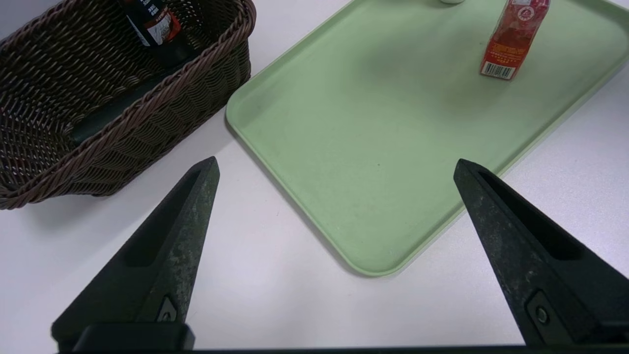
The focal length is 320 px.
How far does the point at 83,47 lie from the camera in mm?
372

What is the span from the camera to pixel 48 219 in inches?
14.99

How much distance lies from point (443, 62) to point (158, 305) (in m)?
0.366

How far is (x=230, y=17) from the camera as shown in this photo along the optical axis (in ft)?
1.084

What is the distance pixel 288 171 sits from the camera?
0.338 m

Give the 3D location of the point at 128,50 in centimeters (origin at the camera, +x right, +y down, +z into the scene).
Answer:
(-23.7, -16.5, 40.2)

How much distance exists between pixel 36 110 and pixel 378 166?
0.414 metres

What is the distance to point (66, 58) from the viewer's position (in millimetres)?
368

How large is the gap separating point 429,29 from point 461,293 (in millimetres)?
291

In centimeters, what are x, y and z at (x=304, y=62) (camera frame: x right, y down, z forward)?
(-1.2, -14.3, 38.9)

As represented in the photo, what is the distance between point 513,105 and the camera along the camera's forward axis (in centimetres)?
31.5

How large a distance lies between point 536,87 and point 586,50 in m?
0.067

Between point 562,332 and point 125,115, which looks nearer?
point 562,332

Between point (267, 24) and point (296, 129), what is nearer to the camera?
point (296, 129)

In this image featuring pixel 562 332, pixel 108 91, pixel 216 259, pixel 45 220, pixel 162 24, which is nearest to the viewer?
pixel 562 332

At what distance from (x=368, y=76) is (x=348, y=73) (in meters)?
0.025

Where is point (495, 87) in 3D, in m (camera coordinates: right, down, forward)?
(0.188, -0.094, 0.325)

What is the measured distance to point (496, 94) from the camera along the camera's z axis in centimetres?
32.3

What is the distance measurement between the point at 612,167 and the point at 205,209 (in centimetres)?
34.5

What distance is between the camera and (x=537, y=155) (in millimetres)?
293

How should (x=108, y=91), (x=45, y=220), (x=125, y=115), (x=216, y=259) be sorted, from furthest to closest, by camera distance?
(x=108, y=91) → (x=45, y=220) → (x=216, y=259) → (x=125, y=115)

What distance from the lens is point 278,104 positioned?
0.372 m
